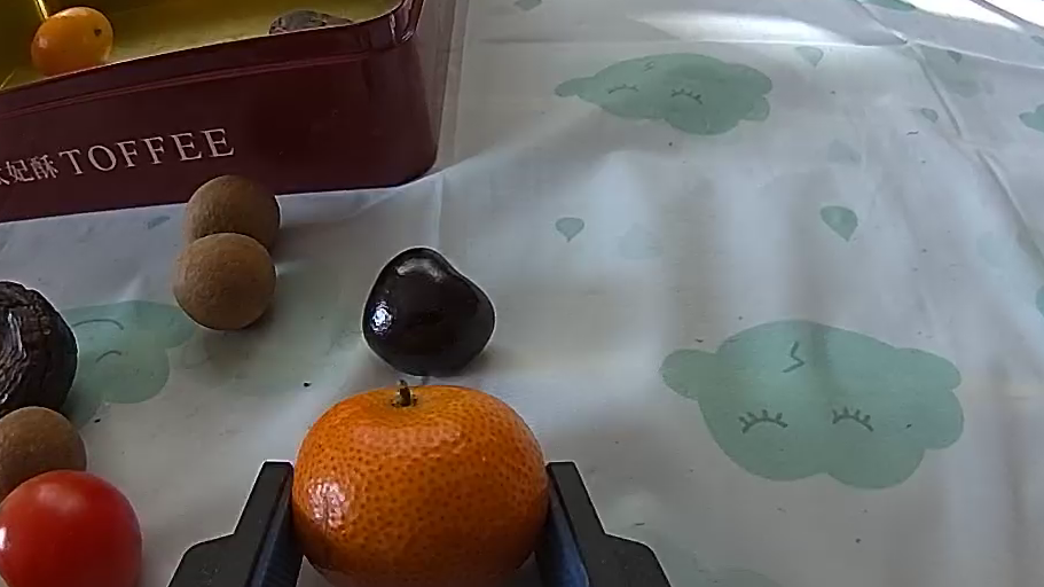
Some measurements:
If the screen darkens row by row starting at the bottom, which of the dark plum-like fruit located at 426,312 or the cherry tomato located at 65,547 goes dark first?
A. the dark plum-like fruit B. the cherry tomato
B
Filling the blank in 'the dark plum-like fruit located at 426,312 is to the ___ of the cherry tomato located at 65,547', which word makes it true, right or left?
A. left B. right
B
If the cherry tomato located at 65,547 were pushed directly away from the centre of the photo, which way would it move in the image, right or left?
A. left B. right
A
